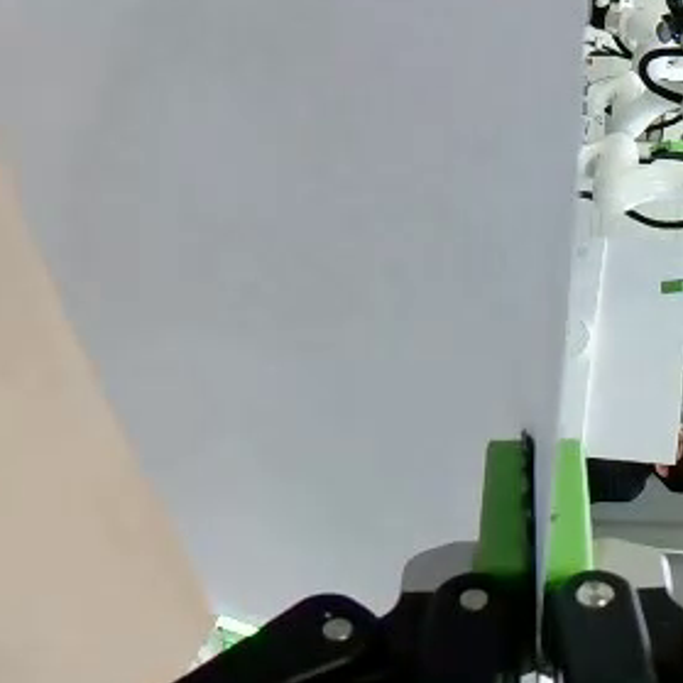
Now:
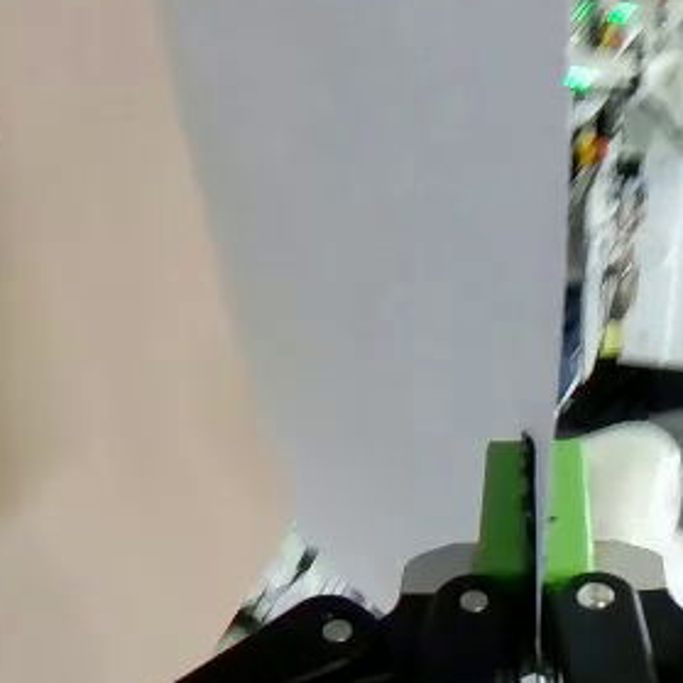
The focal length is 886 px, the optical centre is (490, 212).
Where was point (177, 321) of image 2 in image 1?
[83, 441]
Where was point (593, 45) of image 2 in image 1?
hidden
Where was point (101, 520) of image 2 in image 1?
[8, 642]
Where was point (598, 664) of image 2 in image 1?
on the gripper
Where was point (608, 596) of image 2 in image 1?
on the gripper
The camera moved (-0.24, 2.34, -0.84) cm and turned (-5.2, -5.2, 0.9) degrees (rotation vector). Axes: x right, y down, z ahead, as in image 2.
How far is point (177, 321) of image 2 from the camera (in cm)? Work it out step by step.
Same point in image 1: (83, 441)
Lens distortion: too large to triangulate
Estimated depth ~ 43.0 cm
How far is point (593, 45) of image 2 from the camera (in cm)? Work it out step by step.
Same point in image 1: hidden, so can't triangulate
Estimated depth ~ 261.9 cm
